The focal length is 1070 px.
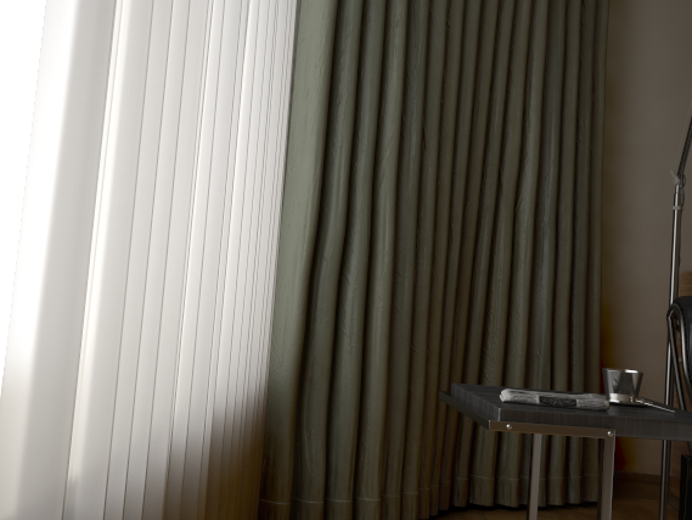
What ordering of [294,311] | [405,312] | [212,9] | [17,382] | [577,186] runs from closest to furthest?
[17,382]
[212,9]
[294,311]
[405,312]
[577,186]

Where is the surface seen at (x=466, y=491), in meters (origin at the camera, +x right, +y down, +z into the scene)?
(0.41, 0.79, 3.80)

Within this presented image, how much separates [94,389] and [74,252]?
0.74ft

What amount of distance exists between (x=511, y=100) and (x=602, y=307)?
102 cm

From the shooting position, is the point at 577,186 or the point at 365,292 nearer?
the point at 365,292

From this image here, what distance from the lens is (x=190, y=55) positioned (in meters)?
1.65

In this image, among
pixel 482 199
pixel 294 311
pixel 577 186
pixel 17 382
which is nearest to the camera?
pixel 17 382

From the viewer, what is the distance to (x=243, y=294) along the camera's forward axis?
95.1 inches

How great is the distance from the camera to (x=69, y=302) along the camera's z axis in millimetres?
1114

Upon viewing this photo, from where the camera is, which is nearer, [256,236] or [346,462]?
[256,236]

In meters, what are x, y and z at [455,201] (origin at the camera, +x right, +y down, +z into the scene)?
(0.37, -0.20, 3.62)

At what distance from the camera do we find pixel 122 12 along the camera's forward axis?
126 cm

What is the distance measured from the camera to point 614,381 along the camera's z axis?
8.69 ft

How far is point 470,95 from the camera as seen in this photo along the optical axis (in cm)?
362

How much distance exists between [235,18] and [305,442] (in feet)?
5.22

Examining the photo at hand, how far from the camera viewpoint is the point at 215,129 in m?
1.97

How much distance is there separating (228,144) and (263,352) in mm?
1080

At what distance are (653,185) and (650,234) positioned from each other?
0.20 meters

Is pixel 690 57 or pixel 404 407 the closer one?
pixel 404 407

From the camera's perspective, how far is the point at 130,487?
4.91ft

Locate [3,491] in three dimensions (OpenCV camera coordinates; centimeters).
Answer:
(-33, 22, 105)

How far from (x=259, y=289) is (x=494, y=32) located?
4.91 feet

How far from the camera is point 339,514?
3246 millimetres
